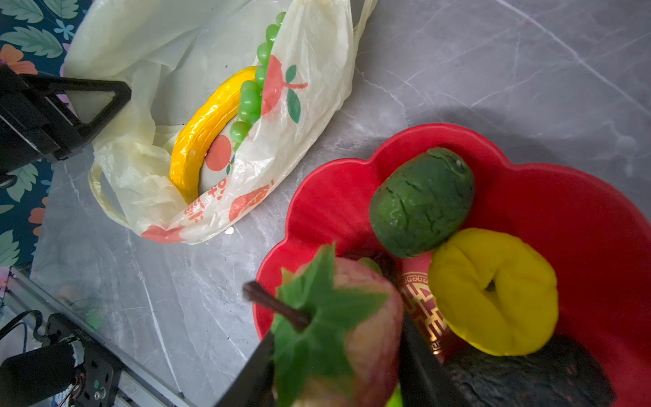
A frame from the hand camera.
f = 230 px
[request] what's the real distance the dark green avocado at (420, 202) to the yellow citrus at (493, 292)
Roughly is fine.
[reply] 0.06 m
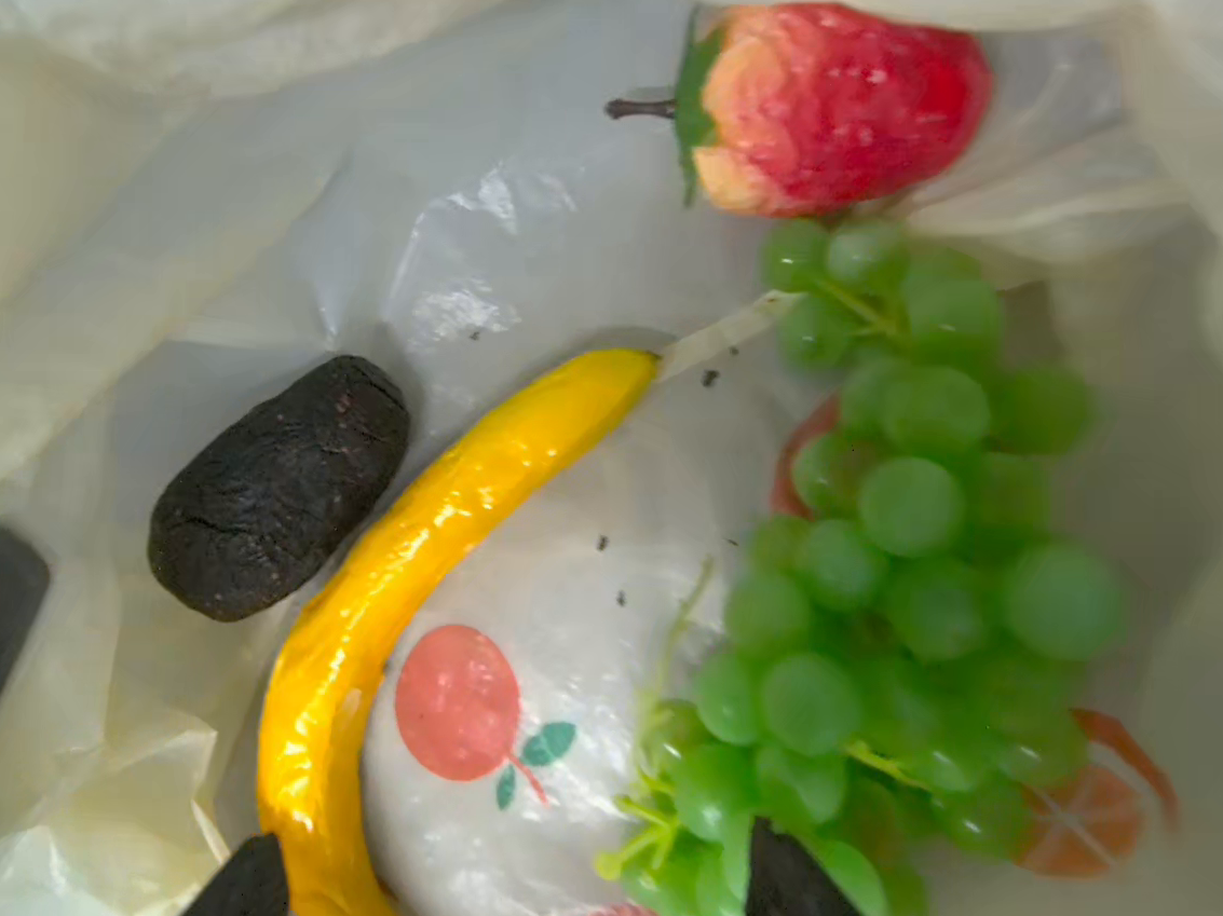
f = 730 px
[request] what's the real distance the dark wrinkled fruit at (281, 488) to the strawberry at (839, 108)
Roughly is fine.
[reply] 0.17 m
